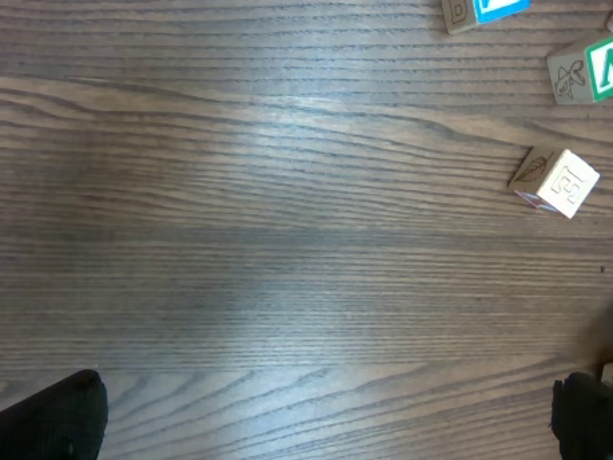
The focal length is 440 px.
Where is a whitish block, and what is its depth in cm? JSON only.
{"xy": [593, 67], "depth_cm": 23.1}
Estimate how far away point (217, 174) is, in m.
0.234
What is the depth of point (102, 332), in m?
0.244
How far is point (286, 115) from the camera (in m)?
0.234
